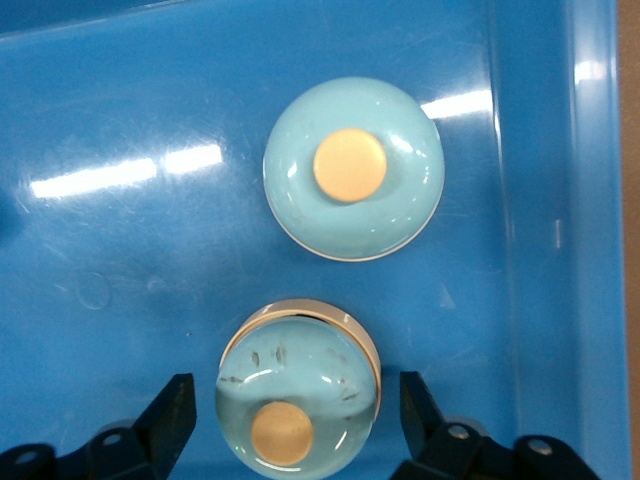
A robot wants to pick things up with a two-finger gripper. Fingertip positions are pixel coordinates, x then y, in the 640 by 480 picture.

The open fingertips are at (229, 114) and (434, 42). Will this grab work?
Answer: No

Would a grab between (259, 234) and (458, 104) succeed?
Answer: Yes

